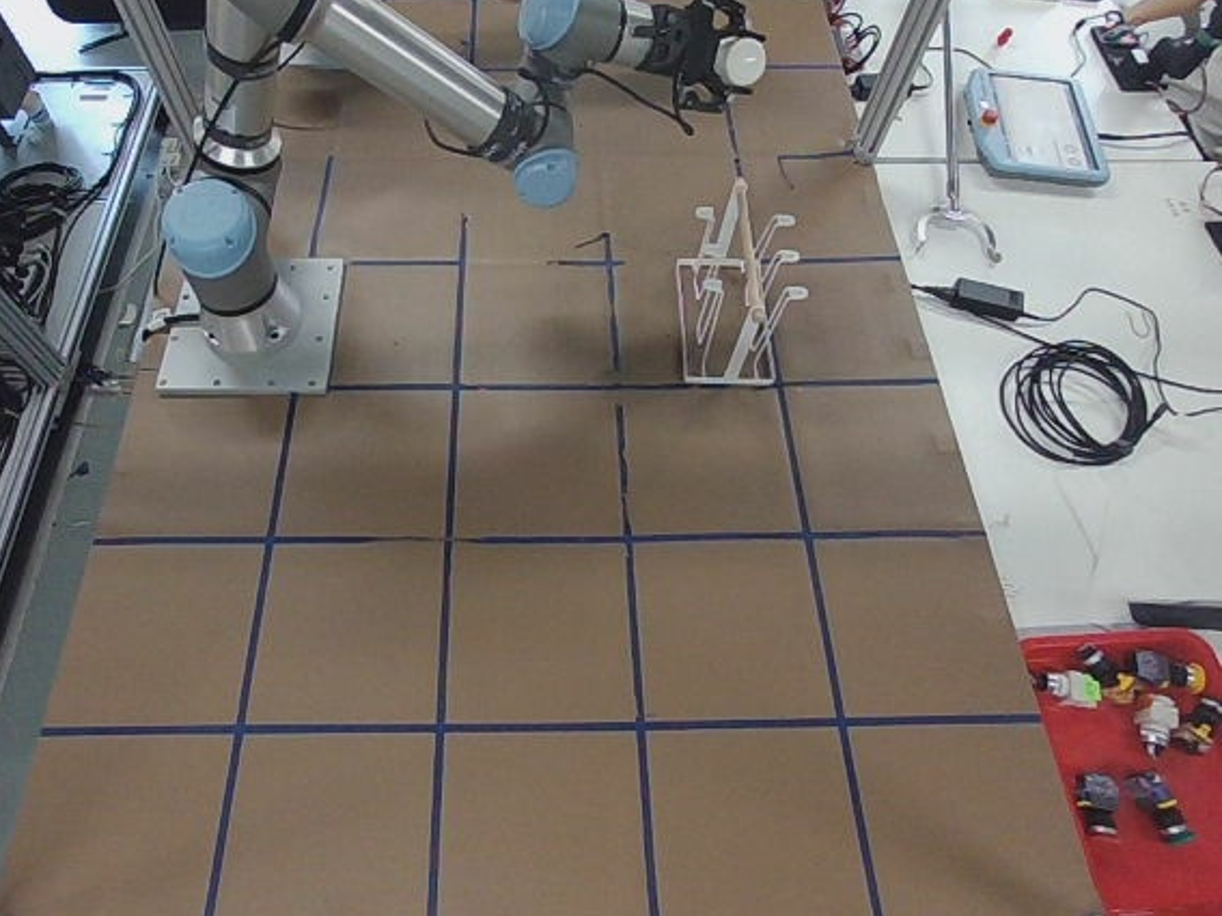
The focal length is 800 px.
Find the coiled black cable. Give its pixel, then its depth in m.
(1074, 401), 1.237 m
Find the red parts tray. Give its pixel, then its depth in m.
(1132, 714), 0.999 m
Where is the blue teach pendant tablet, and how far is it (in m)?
(1037, 128), 1.520 m
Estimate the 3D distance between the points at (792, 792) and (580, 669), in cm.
27.4
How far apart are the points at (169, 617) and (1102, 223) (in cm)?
165.8
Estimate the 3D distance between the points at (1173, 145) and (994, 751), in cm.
129.5
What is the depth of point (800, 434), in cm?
113.6
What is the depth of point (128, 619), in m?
1.01
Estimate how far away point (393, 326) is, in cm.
123.6
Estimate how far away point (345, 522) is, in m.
1.08
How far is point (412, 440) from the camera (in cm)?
113.9
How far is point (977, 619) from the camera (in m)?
1.00
